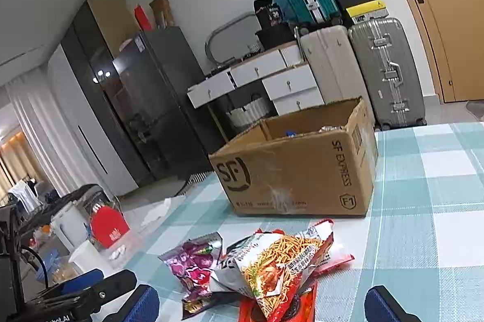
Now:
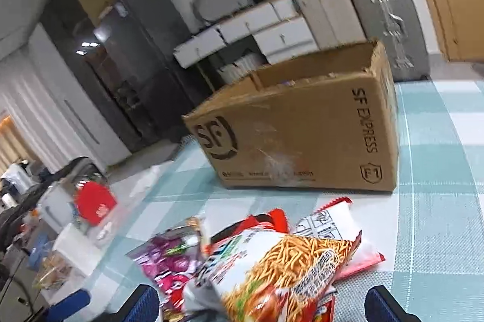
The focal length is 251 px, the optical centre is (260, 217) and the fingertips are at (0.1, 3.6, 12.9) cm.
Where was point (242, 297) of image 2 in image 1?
[255, 268]
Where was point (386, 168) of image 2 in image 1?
[359, 197]
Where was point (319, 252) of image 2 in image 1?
[305, 245]
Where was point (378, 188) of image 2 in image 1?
[354, 213]
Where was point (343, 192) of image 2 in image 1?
[327, 217]
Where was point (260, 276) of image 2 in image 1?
[266, 257]
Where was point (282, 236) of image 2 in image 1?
[281, 236]
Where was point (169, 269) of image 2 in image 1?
[196, 265]
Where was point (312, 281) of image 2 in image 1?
[299, 262]
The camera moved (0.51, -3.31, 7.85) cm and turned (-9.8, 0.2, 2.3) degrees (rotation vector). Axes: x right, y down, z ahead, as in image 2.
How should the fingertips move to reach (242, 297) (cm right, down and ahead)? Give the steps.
In image 1: (255, 268)
Lens distortion: small
With the camera's turn undone = (255, 268) rotated by (9.8, -0.2, -2.3) degrees = (255, 225)
Disparity in y = 225 - 297 = -72 px
Pixels from centre = 225 - 217 = 8 px
Depth = (focal length * move down - pixels from centre * move ahead) / disparity = (251 * (-3.31) - 8 * 7.85) / (-72) = (-830.81 - 62.8) / (-72) = -893.61 / (-72) = 12.4 cm
Right of the camera = (x - centre x) * depth / focal length = (242 - 260) * 12.4 / 251 = -0.9 cm
Down from the camera = (y - centre y) * depth / focal length = (297 - 217) * 12.4 / 251 = 4.0 cm
Offset = (right, down, depth) - fingertips = (-0.9, 4.0, 12.4) - (0.1, 3.6, 12.9) = (-1.0, 0.4, -0.5) cm
Between the fingers? yes
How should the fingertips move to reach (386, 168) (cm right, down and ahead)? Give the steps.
In image 1: (359, 197)
Lens distortion: too large to triangulate
Estimated depth ~ 19.1 cm
Right of the camera ~ 10.7 cm
Down from the camera ~ -4.1 cm
Offset = (right, down, depth) - fingertips = (10.7, -4.1, 19.1) - (0.1, 3.6, 12.9) = (10.6, -7.7, 6.2) cm
Between the fingers? no
